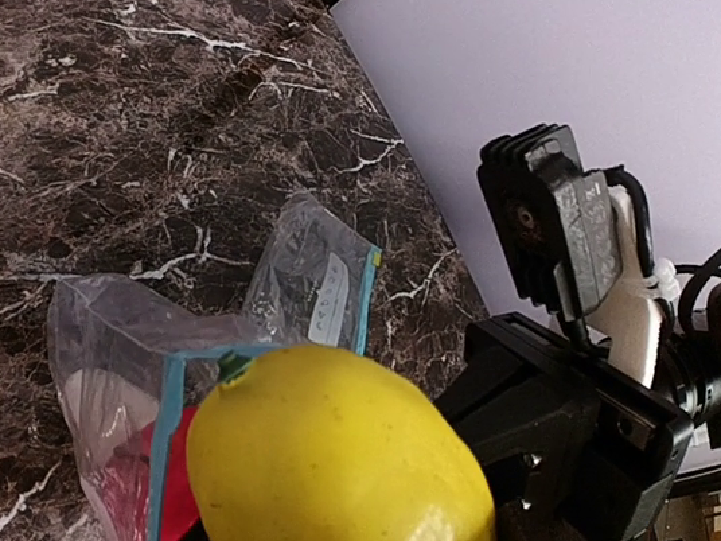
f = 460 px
Which of the spot at (6, 137) and the spot at (424, 438) is at the front, depth-wise?
The spot at (424, 438).
Which of the spot at (604, 159) and the spot at (94, 240) is at the front, depth-wise?
The spot at (94, 240).
Which of the spot at (179, 295) and the spot at (575, 362) is at the front, depth-wise?
The spot at (575, 362).
What's the depth of the spot at (556, 131) in this frame?
118 mm.
How far off is the spot at (575, 362) from the spot at (179, 295)?
269 mm.
How far apart are the spot at (94, 240) and the spot at (604, 159) in real space, point to point?
609 mm.
What's the distance between the spot at (6, 137) and the spot at (556, 131)?
338 mm.
